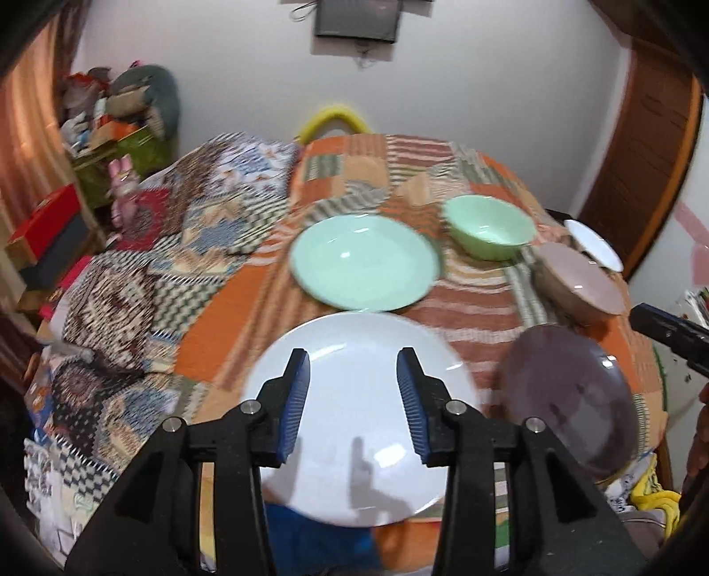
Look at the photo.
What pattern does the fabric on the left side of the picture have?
Patchwork with mixed prints and checks
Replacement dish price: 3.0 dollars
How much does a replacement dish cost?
3.0 dollars
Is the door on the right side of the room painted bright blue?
No, the door is brown.
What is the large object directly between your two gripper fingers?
A white plate
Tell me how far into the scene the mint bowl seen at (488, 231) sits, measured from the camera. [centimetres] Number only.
40.8
